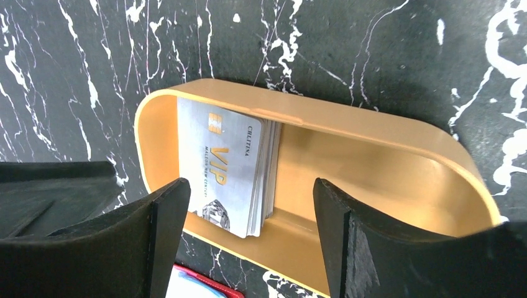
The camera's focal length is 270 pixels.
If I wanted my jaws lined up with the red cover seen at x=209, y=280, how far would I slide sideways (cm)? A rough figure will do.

5 cm left.

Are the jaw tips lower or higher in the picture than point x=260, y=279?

Higher.

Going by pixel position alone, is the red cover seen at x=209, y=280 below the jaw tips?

Yes.

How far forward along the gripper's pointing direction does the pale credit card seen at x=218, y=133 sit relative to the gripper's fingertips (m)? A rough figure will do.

0.02 m.

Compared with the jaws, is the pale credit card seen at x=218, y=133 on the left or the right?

Left.

